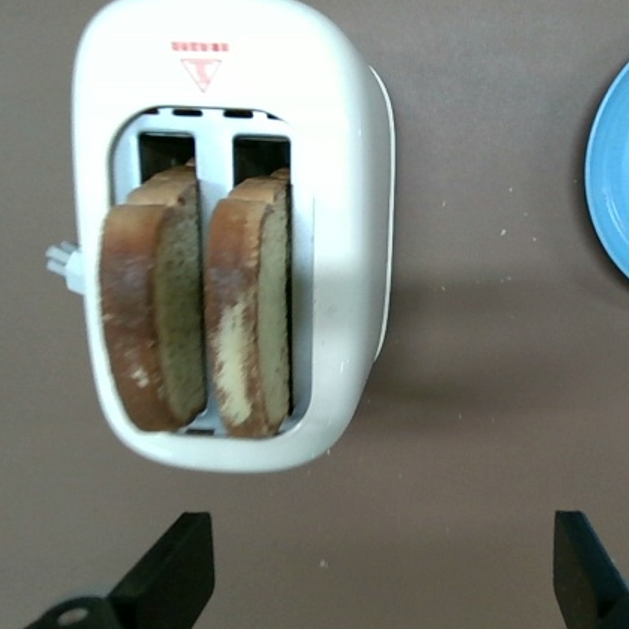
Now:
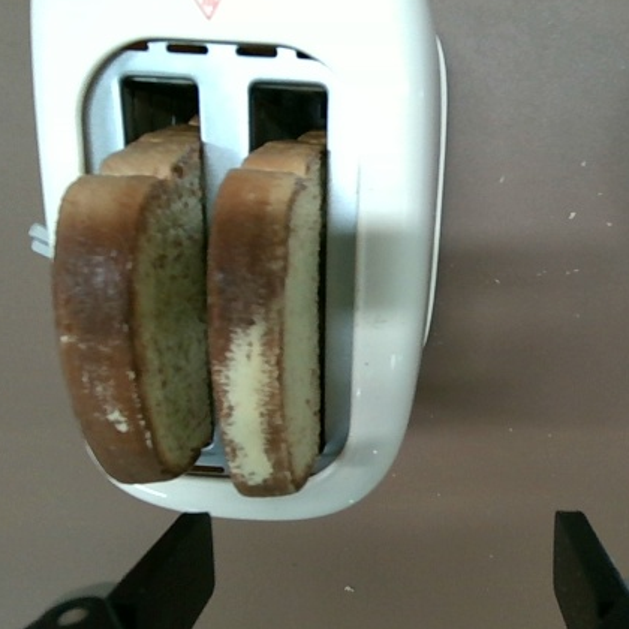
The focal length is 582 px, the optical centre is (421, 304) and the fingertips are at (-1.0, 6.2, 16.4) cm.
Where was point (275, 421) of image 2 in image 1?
[253, 373]
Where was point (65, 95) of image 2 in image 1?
[98, 147]
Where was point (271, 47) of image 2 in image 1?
[249, 111]
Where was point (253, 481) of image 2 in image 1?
[237, 422]
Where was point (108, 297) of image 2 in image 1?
[135, 288]
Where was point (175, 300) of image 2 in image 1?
[180, 294]
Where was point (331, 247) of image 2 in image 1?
[295, 258]
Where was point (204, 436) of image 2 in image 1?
[199, 402]
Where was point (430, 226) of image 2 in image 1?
[376, 243]
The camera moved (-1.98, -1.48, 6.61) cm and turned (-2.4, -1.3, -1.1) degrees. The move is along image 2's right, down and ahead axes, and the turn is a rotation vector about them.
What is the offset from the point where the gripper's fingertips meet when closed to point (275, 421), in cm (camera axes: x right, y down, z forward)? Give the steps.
Match in image 1: (253, 373)
Lens distortion: small
Without the rotation = (253, 373) rotated by (2.4, 1.3, 1.1) degrees = (267, 345)
Disparity in y = 345 - 421 = -76 px
Pixels from centre = 345 - 304 = 41 px
Depth = (focal length * move down - pixels from centre * move ahead) / disparity = (582 * (-1.48) - 41 * 6.61) / (-76) = (-861.36 - 271.01) / (-76) = -1132.37 / (-76) = 14.9 cm
Right of the camera = (x - centre x) * depth / focal length = (275 - 421) * 14.9 / 582 = -3.7 cm
Down from the camera = (y - centre y) * depth / focal length = (421 - 304) * 14.9 / 582 = 3.0 cm
Offset = (right, down, depth) - fingertips = (-3.7, 3.0, 14.9) - (-1.0, 6.2, 16.4) = (-2.7, -3.2, -1.5) cm
If I closed now, would that point be between the fingertips? no
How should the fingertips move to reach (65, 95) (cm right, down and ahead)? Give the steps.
Match in image 1: (98, 147)
Lens distortion: small
Without the rotation = (98, 147) rotated by (2.4, 1.3, 1.1) degrees = (114, 117)
Disparity in x = 114 - 65 = 49 px
Pixels from centre = 114 - 421 = -307 px
Depth = (focal length * move right - pixels from centre * move ahead) / disparity = (582 * (-1.98) - (-307) * 6.61) / 49 = (-1152.36 - (-2029.27)) / 49 = 876.91 / 49 = 17.9 cm
Right of the camera: about -11.0 cm
Down from the camera: about -6.6 cm
Offset = (right, down, depth) - fingertips = (-11.0, -6.6, 17.9) - (-1.0, 6.2, 16.4) = (-10.0, -12.8, 1.5) cm
If I closed now, would that point be between the fingertips? no
